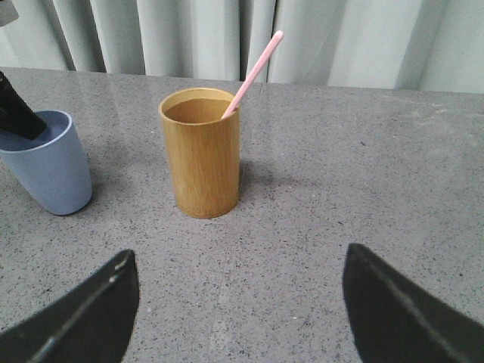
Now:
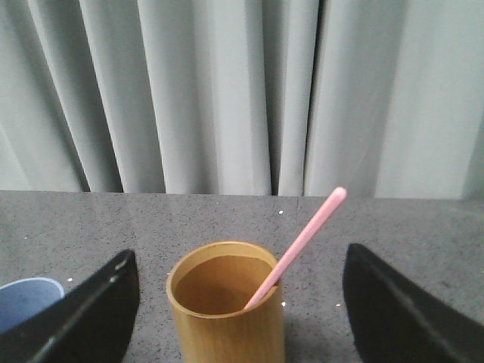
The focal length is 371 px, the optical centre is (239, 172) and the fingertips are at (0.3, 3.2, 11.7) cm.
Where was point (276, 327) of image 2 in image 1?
[233, 141]
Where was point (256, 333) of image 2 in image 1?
[220, 141]
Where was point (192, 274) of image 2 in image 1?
[176, 108]
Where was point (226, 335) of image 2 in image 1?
[200, 138]
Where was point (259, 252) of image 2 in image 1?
[226, 96]
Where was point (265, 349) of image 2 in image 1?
[225, 155]
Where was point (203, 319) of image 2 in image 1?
[184, 126]
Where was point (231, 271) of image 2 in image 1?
[204, 111]
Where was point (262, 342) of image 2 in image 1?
[223, 149]
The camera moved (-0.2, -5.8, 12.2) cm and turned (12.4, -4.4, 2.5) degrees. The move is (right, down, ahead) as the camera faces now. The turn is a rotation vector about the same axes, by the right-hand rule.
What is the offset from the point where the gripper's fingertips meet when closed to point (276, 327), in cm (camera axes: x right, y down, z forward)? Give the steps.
In image 1: (233, 141)
Lens distortion: small
Corrected for the turn = (233, 141) rotated by (-12.4, 4.4, -2.5) degrees = (262, 221)
Disparity in y = 221 - 327 = -106 px
Pixels from centre = 221 - 172 = 49 px
Depth = (focal length × move down - pixels from centre × move ahead) / disparity = (371 × (-5.8) - 49 × 12.2) / (-106) = (-2151.8 - 597.8) / (-106) = -2749.6 / (-106) = 25.9 cm
Right of the camera = (x - centre x) × depth / focal length = (276 - 239) × 25.9 / 371 = 2.6 cm
Down from the camera = (y - centre y) × depth / focal length = (327 - 172) × 25.9 / 371 = 10.8 cm
Offset = (right, down, depth) - fingertips = (2.6, 10.8, 25.9) - (0.3, 3.2, 11.7) = (2.3, 7.6, 14.2) cm
Between the fingers? no
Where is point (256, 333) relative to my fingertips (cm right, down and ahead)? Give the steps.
In image 1: (220, 141)
Lens distortion: small
Corrected for the turn = (220, 141) rotated by (-12.4, 4.4, -2.5) degrees = (249, 222)
Disparity in y = 222 - 333 = -111 px
Pixels from centre = 222 - 172 = 50 px
Depth = (focal length × move down - pixels from centre × move ahead) / disparity = (371 × (-5.8) - 50 × 12.2) / (-111) = (-2151.8 - 610) / (-111) = -2761.8 / (-111) = 24.9 cm
Right of the camera = (x - centre x) × depth / focal length = (256 - 239) × 24.9 / 371 = 1.1 cm
Down from the camera = (y - centre y) × depth / focal length = (333 - 172) × 24.9 / 371 = 10.8 cm
Offset = (right, down, depth) - fingertips = (1.1, 10.8, 24.9) - (0.3, 3.2, 11.7) = (0.8, 7.6, 13.2) cm
Between the fingers? no
